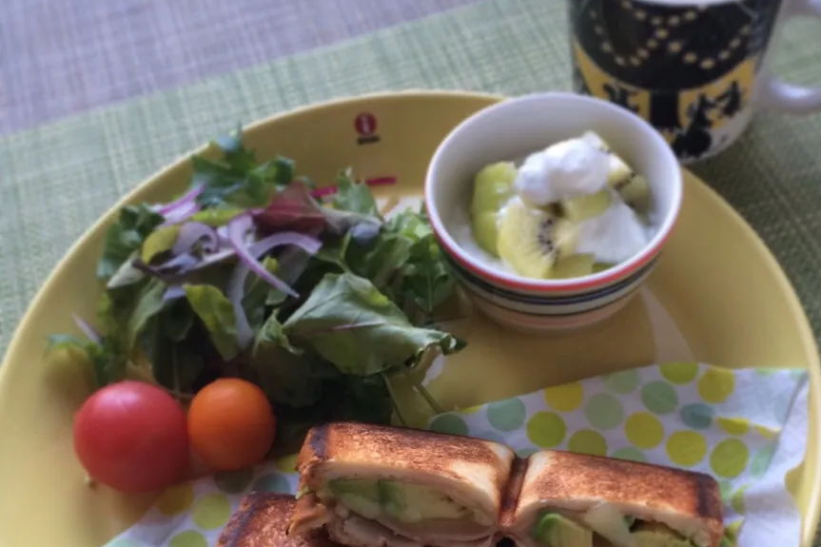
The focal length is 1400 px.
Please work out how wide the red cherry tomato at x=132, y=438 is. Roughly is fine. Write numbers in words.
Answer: three centimetres
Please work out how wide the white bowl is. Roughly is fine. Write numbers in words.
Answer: eight centimetres
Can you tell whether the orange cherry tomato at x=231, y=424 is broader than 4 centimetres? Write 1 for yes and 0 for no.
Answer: 0
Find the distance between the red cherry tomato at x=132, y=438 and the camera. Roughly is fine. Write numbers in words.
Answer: thirty-nine centimetres
